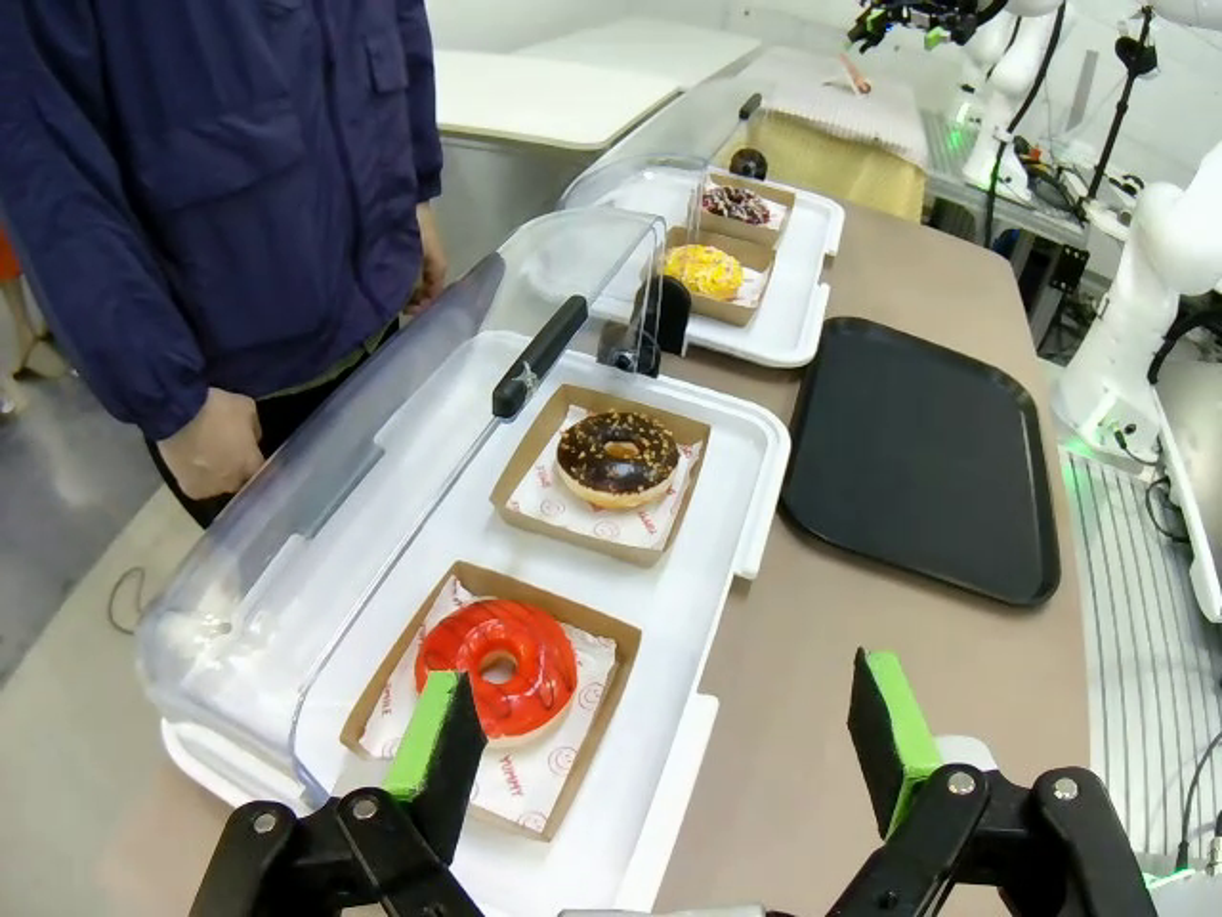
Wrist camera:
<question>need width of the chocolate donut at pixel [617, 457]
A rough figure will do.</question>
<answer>Approximately 91 millimeters</answer>
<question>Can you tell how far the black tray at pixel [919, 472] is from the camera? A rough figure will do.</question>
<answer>Approximately 589 millimeters</answer>
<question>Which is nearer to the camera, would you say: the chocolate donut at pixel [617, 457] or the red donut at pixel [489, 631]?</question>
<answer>The red donut</answer>
